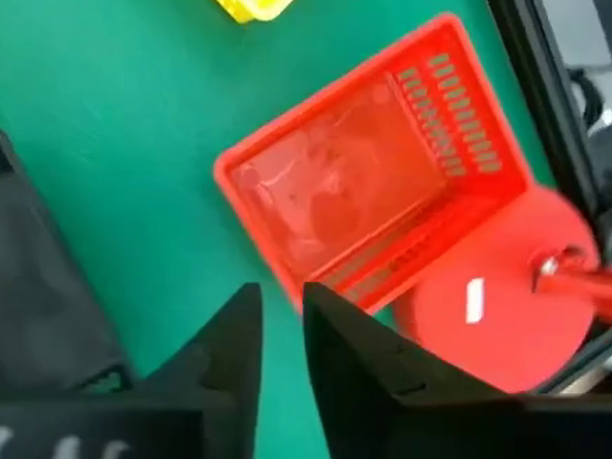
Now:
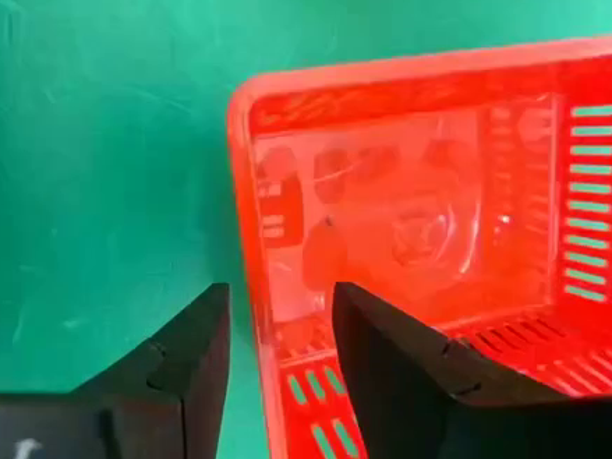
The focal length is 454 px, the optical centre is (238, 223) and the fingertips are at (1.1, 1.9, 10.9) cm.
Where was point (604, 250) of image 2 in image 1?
[450, 144]
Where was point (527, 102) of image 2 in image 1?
[373, 83]
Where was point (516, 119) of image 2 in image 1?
[371, 94]
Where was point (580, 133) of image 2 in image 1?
[408, 86]
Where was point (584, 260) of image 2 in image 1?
[446, 153]
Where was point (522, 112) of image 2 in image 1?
[372, 89]
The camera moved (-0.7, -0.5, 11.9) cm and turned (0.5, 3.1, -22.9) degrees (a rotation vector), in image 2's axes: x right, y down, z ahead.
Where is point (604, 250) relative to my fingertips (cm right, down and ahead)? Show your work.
In image 1: (450, 144)
Lens distortion: small
Corrected for the turn = (450, 144) rotated by (-0.5, -3.1, 22.9) degrees = (434, 232)
Shift in x = 434 - 604 = -170 px
Pixels from centre = 434 - 238 = 196 px
Depth = (focal length * move right - pixels from centre * move ahead) / shift = (454 * (-0.7) - 196 * 11.9) / (-170) = (-317.8 - 2332.4) / (-170) = -2650.2 / (-170) = 15.6 cm
Right of the camera = (x - centre x) * depth / focal length = (604 - 238) * 15.6 / 454 = 12.6 cm
Down from the camera = (y - centre y) * depth / focal length = (250 - 223) * 15.6 / 454 = 0.9 cm
From the fingertips = (right, down, depth) - fingertips = (12.6, 0.9, 15.6) - (1.1, 1.9, 10.9) = (11.5, -1.0, 4.7) cm
Would closing now pinch that exact spot? no
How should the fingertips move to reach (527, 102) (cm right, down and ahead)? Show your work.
In image 1: (373, 83)
Lens distortion: small
Corrected for the turn = (373, 83) rotated by (-0.5, -3.1, 22.9) degrees = (389, 147)
Shift in x = 389 - 527 = -138 px
Pixels from centre = 389 - 238 = 151 px
Depth = (focal length * move right - pixels from centre * move ahead) / shift = (454 * (-0.7) - 151 * 11.9) / (-138) = (-317.8 - 1796.9) / (-138) = -2114.7 / (-138) = 15.3 cm
Right of the camera = (x - centre x) * depth / focal length = (527 - 238) * 15.3 / 454 = 9.7 cm
Down from the camera = (y - centre y) * depth / focal length = (102 - 223) * 15.3 / 454 = -4.1 cm
From the fingertips = (right, down, depth) - fingertips = (9.7, -4.1, 15.3) - (1.1, 1.9, 10.9) = (8.6, -6.0, 4.4) cm
Would closing now pinch that exact spot? no
